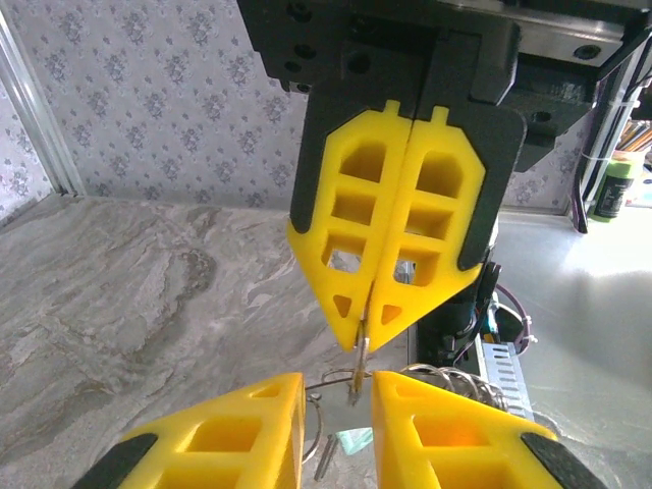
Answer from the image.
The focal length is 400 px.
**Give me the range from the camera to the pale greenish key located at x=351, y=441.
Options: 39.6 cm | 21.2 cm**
39.6 cm

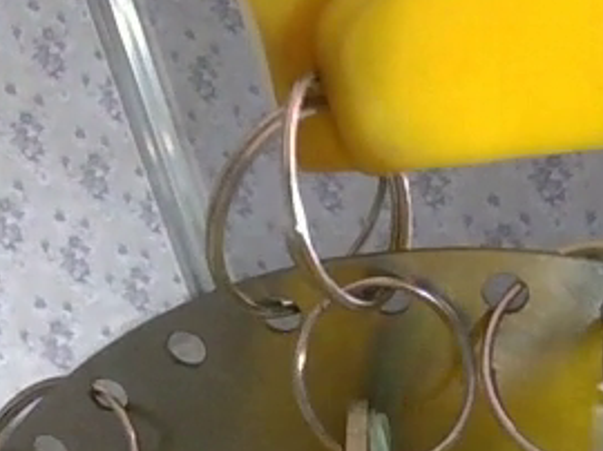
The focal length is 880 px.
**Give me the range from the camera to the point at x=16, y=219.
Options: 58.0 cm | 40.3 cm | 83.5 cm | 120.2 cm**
83.5 cm

